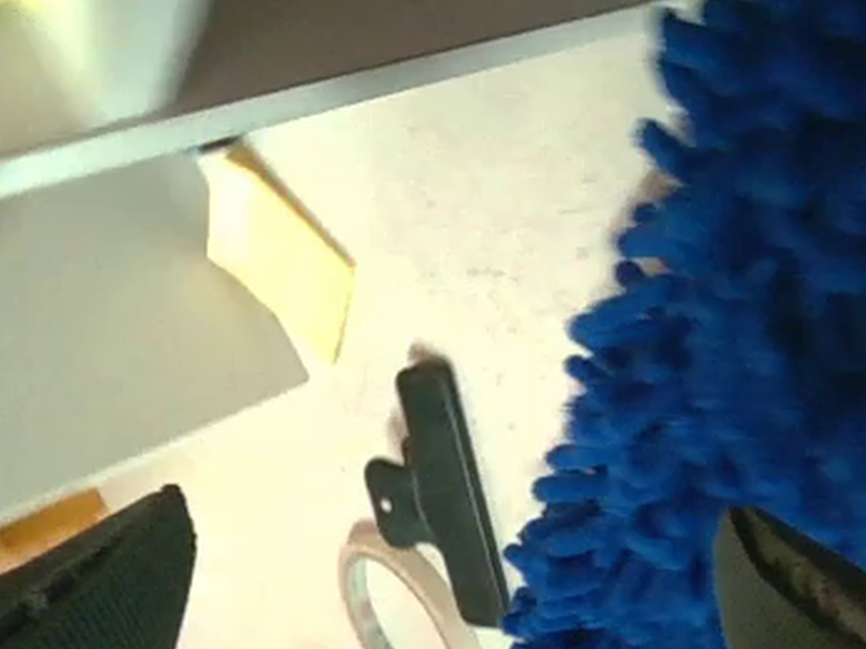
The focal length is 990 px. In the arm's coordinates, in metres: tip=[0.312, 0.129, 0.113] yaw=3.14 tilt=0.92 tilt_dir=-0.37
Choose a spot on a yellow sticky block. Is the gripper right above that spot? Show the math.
Yellow sticky block: at (270, 245)
Going straight down, the gripper lands at: (709, 391)
Error right in the picture ≈ -0.224 m
Error up in the picture ≈ -0.058 m (as if seen from straight overhead; perspective puts the point's pixel above the landing spot)
Picture right, in the arm's axes = (cos(yaw), sin(yaw)) = (cos(3.14), sin(3.14)) = (-1.000, 0.002)
Picture up, in the arm's axes = (-sin(yaw), cos(yaw)) = (-0.002, -1.000)
Move = error right · picture right + error up · picture up = -0.224 · (-1.000, 0.002) + (-0.058) · (-0.002, -1.000) = (0.224, 0.058) m
New position = tip + move = (0.312, 0.129) + (0.224, 0.058) = (0.536, 0.187) m
Distance to move = √(0.224² + 0.058²) = 0.231 m
Lined up (within 0.02 m)? 0.231 ≥ 0.02, so no
